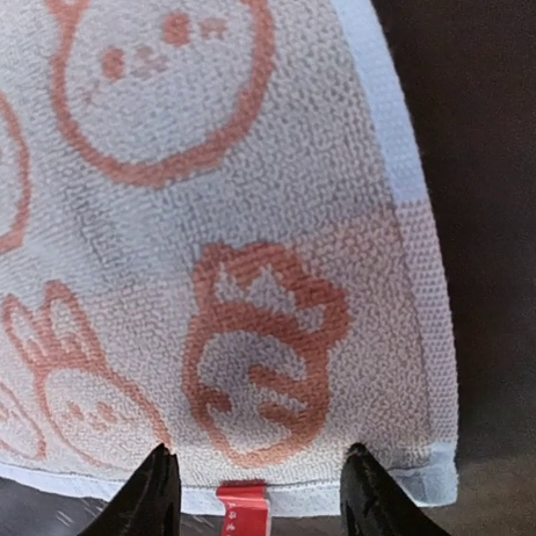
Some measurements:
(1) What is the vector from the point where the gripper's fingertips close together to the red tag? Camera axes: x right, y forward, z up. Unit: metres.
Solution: (-0.003, 0.003, -0.018)
